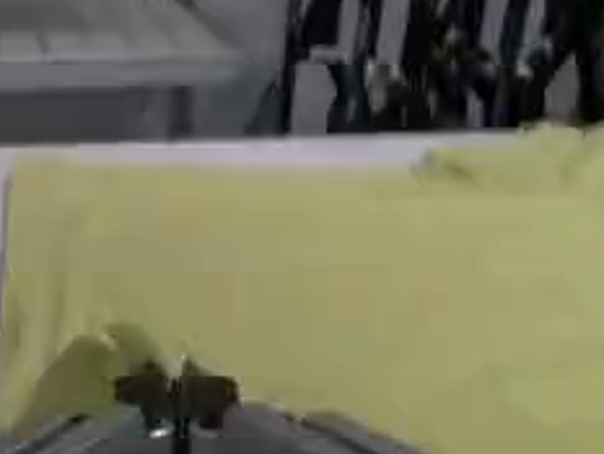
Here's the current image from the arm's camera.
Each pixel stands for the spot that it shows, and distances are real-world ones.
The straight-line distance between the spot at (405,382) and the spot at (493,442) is 4 centimeters.
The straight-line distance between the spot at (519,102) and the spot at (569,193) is 90 centimeters.
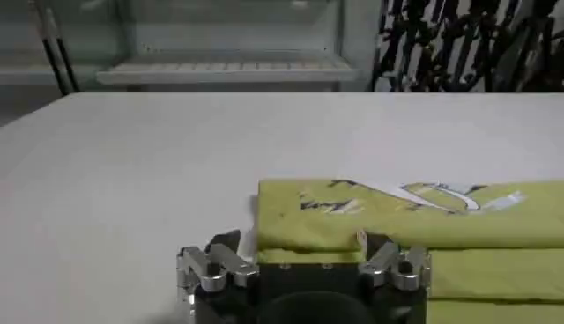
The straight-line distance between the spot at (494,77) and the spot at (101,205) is 164 centimeters.
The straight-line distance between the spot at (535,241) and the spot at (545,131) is 30 centimeters.
